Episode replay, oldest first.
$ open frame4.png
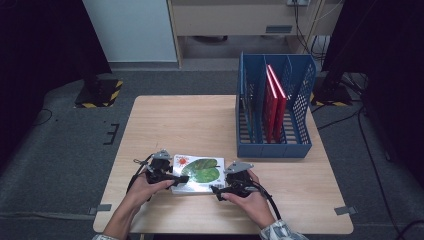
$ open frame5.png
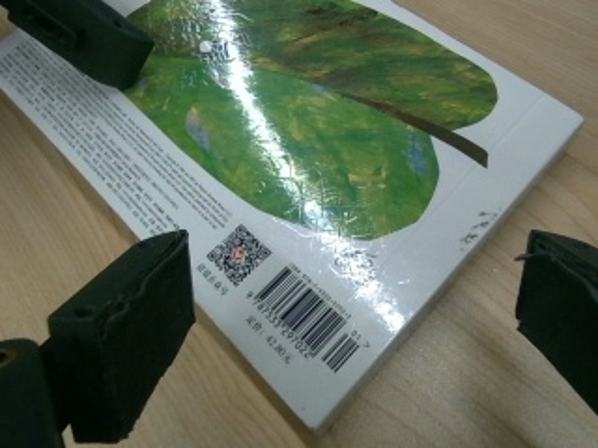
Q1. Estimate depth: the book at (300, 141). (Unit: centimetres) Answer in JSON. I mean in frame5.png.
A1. {"value_cm": 13.9}

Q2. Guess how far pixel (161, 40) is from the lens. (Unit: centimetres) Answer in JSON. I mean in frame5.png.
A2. {"value_cm": 16.4}

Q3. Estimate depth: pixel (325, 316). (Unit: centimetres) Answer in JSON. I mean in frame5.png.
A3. {"value_cm": 11.2}

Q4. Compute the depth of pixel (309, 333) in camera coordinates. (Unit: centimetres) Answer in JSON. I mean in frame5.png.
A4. {"value_cm": 11.1}

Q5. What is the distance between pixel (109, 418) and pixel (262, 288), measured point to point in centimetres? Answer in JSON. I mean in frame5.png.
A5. {"value_cm": 6.0}

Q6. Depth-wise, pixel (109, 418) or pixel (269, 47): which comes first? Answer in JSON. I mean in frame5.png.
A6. {"value": "pixel (109, 418)"}

